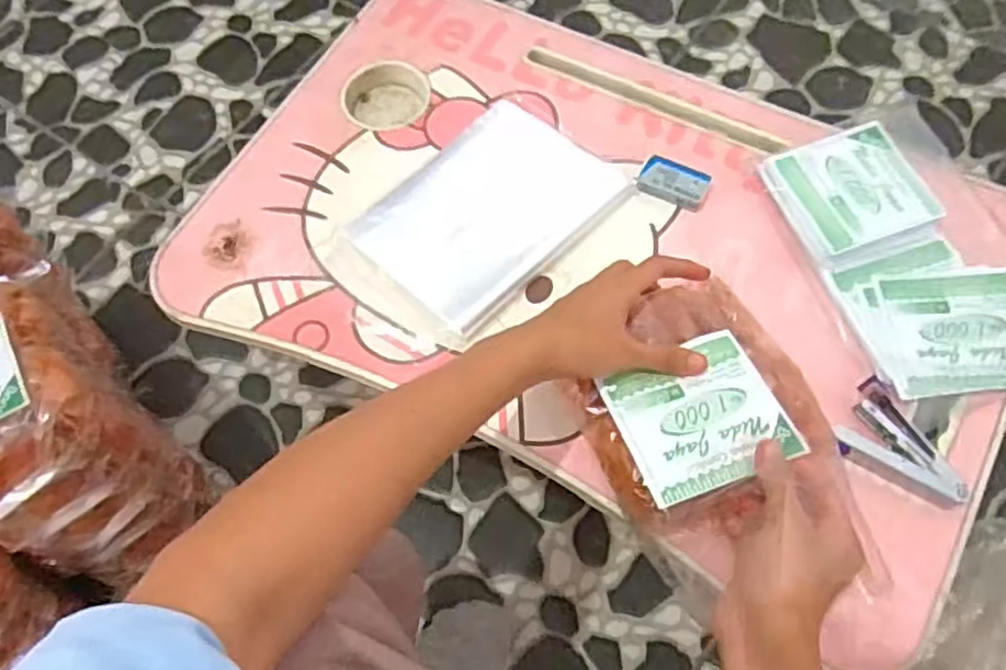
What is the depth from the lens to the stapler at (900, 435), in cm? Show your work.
Edges: (861, 385), (960, 504)
Real span parallel to the image plane ≈ 10.0 cm
Apparent span = √((960 - 861)² + (504 - 385)²) = 155 px
Focal length ≈ 710 px
Distance = focal length · real span / apparent span = 710 · 10.0 / 155 = 45.8 cm
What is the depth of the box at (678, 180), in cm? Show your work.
Edges: (639, 170), (707, 198)
Real span parallel to the image plane ≈ 5.6 cm
Apparent span = √((707 - 639)² + (198 - 170)²) = 74 px
Distance = focal length · real span / apparent span = 710 · 5.6 / 74 = 53.7 cm
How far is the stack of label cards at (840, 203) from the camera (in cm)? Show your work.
Edges: (784, 218), (914, 166)
Real span parallel to the image plane ≈ 10.3 cm
Apparent span = √((914 - 784)² + (218 - 166)²) = 140 px
Distance = focal length · real span / apparent span = 710 · 10.3 / 140 = 52.2 cm
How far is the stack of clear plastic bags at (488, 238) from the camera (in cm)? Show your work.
Edges: (393, 309), (577, 145)
Real span parallel to the image plane ≈ 19.2 cm
Apparent span = √((577 - 393)² + (309 - 145)²) = 246 px
Distance = focal length · real span / apparent span = 710 · 19.2 / 246 = 55.4 cm
